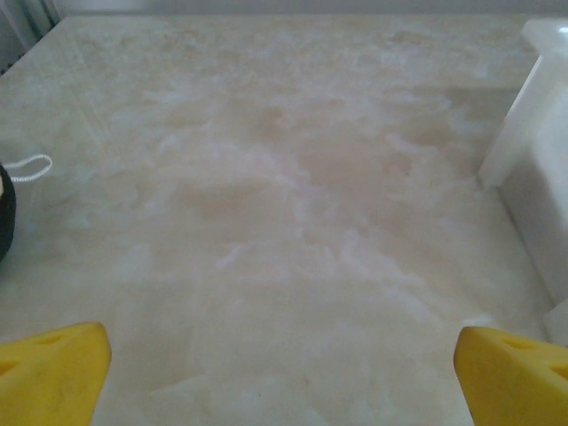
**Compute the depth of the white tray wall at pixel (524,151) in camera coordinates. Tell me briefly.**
Maybe 17.7 centimeters.

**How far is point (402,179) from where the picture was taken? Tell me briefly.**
It's about 20.9 centimeters away.

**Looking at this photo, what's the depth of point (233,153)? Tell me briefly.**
22.9 centimeters or so.

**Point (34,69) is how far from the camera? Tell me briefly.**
Roughly 31.0 centimeters.

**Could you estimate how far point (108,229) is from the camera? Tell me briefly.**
19.1 centimeters or so.

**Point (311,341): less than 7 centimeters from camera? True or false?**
false

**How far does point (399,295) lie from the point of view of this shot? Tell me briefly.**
The depth is 16.2 centimeters.

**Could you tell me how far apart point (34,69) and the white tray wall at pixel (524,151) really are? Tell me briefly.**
Around 38.3 centimeters.

